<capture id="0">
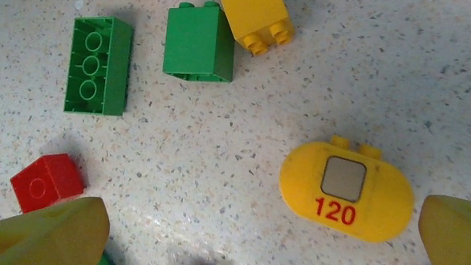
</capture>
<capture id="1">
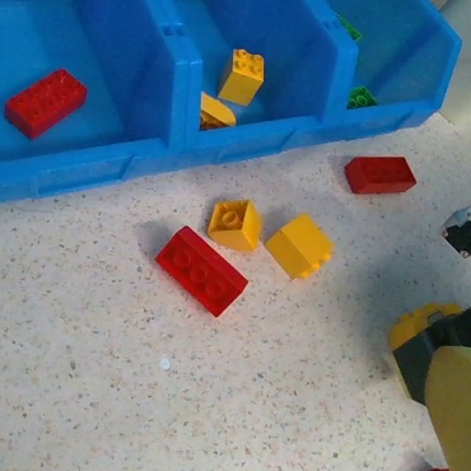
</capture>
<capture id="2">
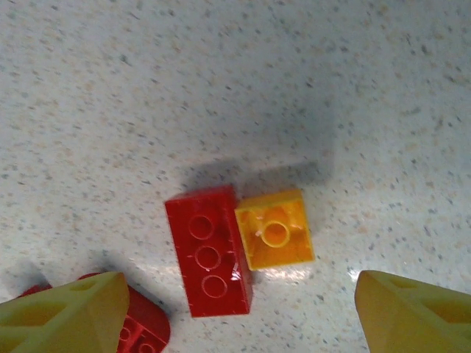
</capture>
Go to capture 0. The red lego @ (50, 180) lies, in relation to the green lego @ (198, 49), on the left side of it in the image.
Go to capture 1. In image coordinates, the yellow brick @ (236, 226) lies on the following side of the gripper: right.
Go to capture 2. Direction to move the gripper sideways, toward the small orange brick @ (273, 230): right.
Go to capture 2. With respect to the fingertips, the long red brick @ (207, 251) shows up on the left side of the frame.
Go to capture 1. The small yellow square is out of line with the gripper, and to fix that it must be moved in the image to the left.
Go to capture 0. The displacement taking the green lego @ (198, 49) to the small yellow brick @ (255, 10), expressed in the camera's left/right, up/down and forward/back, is 3.2 cm to the right, 2.0 cm up and 0.5 cm back.
